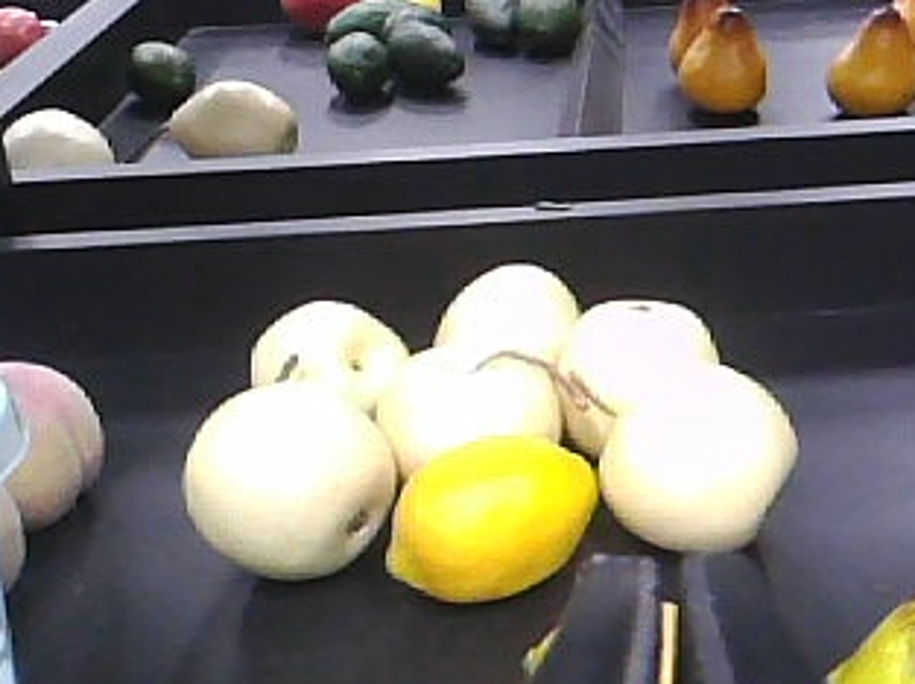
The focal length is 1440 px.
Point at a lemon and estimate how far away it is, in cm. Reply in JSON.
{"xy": [492, 515], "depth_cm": 58.2}
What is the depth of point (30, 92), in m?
1.133
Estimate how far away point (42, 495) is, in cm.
65.4
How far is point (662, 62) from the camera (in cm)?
139.1
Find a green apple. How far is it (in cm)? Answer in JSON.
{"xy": [290, 472], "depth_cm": 59.4}
